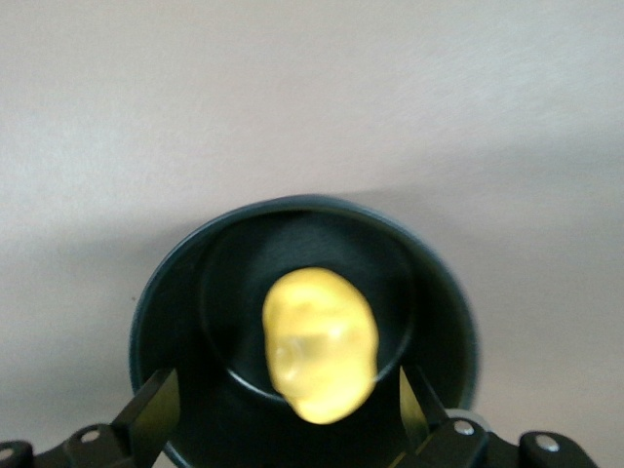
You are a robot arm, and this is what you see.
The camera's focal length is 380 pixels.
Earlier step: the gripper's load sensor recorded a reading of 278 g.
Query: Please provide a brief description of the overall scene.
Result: A dark, round container rests on a plain, pale surface, and a smooth, yellow, rounded object lies inside it. The two dark jaws of a gripper extend into view from the lower edge of the photo.
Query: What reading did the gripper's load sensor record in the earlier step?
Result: The load sensor recorded a reading of 278 g.
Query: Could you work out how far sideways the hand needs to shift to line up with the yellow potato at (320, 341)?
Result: Estimate: 0.6 in to the right.
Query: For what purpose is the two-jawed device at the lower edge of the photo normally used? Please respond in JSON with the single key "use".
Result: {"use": "grasping and holding objects"}
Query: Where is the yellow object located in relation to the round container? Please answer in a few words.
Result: Inside the container.
